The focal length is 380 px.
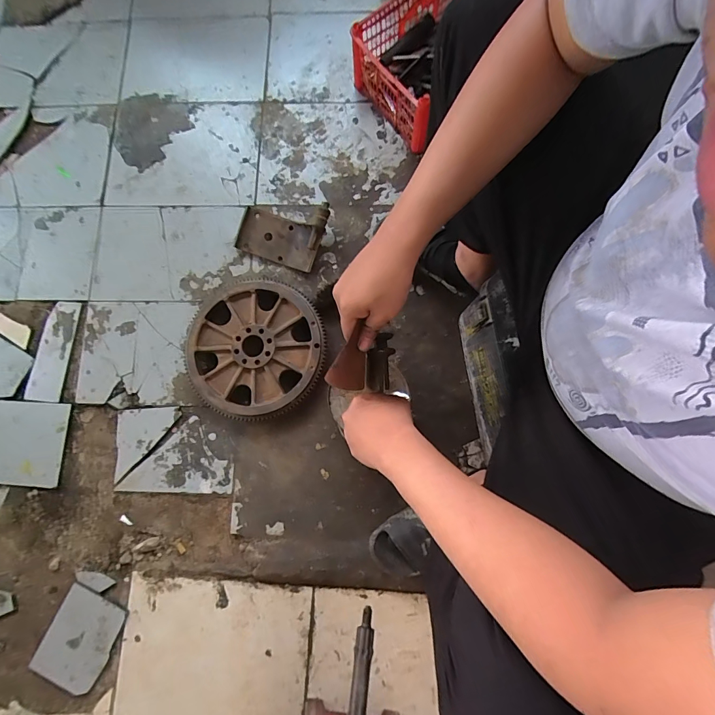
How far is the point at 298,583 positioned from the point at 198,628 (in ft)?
0.737

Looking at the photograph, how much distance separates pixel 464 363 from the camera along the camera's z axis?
0.839 metres

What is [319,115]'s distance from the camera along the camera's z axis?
904 millimetres

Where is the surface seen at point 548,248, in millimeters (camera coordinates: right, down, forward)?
(233, -133, 458)

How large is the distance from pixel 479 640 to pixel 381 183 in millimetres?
868

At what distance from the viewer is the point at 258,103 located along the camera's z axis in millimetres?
923

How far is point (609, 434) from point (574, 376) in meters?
0.064

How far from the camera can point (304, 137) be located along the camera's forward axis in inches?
35.78

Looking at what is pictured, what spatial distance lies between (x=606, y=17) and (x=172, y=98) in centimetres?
102.0

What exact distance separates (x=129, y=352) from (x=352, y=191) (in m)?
0.646

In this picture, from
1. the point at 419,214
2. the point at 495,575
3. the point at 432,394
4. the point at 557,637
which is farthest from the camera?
the point at 432,394

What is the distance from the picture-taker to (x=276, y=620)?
780mm

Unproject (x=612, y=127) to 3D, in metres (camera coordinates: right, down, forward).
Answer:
(0.258, -0.233, 0.380)

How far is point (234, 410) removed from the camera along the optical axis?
80.7 cm

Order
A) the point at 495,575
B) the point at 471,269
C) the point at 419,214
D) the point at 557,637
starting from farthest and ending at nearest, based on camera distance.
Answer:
1. the point at 471,269
2. the point at 419,214
3. the point at 495,575
4. the point at 557,637

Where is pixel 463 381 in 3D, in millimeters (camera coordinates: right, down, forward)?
(234, 53, 834)

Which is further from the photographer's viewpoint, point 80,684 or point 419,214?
point 80,684

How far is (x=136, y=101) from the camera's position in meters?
0.946

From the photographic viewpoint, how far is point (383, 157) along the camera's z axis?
2.919ft

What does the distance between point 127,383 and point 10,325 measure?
30.8 centimetres

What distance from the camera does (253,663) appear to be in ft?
2.511

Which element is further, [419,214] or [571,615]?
[419,214]

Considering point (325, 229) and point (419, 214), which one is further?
point (325, 229)
